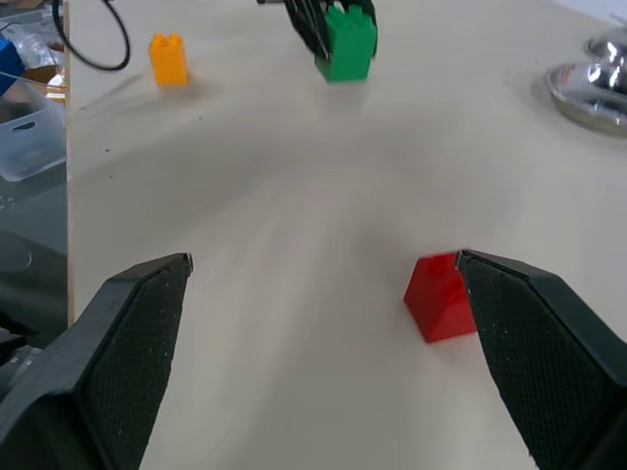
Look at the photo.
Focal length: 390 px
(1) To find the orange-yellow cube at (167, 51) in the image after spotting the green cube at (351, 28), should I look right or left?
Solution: left
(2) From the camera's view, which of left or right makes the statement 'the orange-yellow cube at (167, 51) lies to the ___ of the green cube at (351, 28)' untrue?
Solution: right
